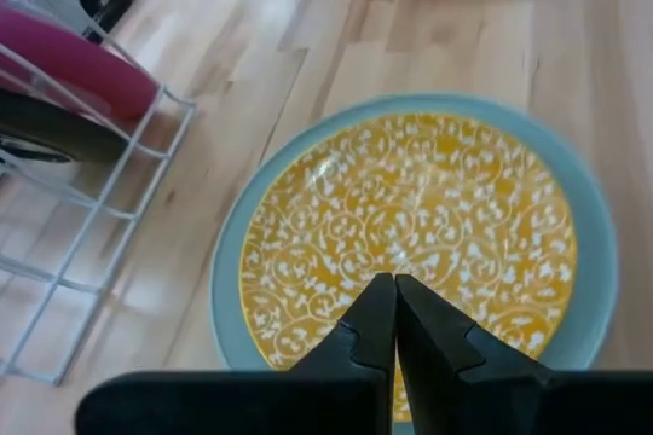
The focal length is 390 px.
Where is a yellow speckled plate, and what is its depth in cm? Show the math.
Location: (421, 197)
Opposite edges: (239, 244), (573, 229)
Apparent size = sqrt((573 - 239)^2 + (244 - 229)^2) = 334 px
True size: about 21.8 cm
Distance = focal length * true size / apparent size = 390 * 21.8 / 334 = 25.5 cm
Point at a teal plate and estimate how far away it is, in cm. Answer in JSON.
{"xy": [571, 349], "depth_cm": 20.1}
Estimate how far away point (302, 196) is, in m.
0.303
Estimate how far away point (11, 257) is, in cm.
38.0
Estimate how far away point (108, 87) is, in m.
0.357
